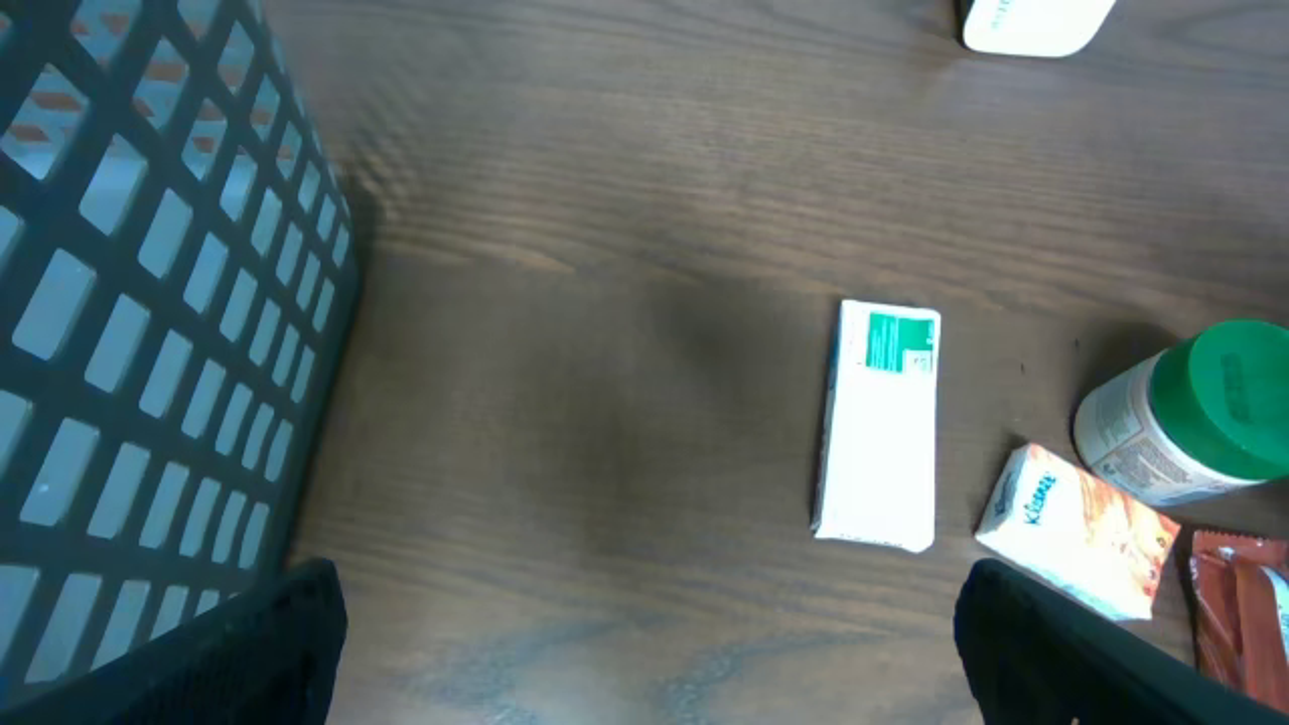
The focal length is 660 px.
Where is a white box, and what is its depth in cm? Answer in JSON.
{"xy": [875, 502], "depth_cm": 30.2}
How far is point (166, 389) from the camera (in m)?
0.201
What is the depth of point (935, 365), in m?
0.357
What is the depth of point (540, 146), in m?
0.412
